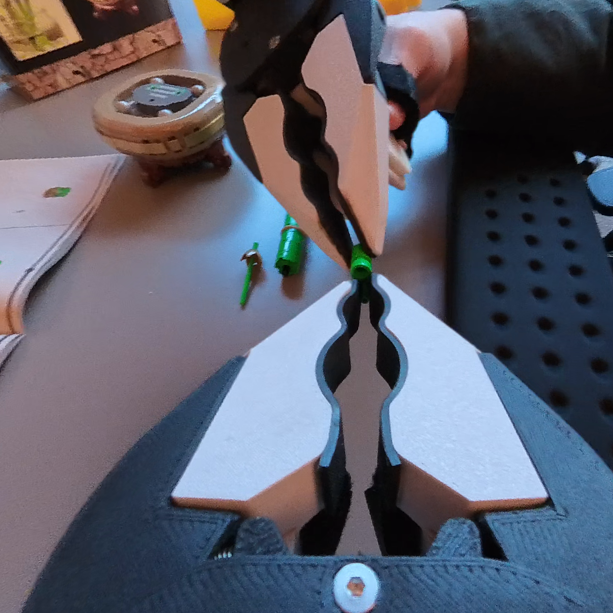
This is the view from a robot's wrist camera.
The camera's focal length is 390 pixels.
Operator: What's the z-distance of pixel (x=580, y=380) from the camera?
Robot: 16.9 centimeters.
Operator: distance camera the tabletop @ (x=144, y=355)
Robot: 24.5 centimeters.
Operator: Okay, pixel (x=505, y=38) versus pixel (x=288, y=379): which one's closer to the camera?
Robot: Pixel (x=288, y=379).
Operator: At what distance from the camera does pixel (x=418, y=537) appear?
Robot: 16.2 centimeters.
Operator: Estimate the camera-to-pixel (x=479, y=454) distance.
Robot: 6.7 centimeters.
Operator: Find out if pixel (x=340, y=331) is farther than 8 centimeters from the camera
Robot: Yes.
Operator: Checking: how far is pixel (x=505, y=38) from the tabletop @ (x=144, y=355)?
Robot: 32.0 centimeters.
